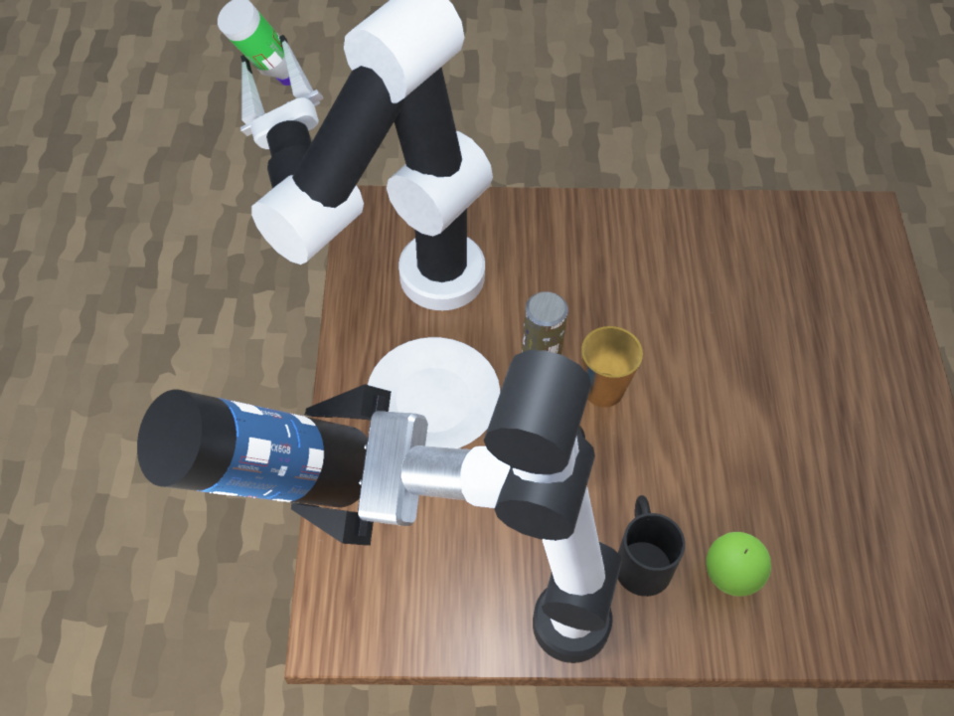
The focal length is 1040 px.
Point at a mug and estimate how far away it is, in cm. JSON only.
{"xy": [651, 550], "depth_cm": 125.2}
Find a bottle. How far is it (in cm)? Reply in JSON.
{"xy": [248, 450], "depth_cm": 94.9}
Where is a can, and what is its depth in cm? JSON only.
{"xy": [545, 322], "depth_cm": 127.3}
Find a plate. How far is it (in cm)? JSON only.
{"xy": [440, 388], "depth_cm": 137.1}
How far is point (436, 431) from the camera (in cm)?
133.6
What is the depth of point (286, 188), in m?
1.220
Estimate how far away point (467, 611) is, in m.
1.212
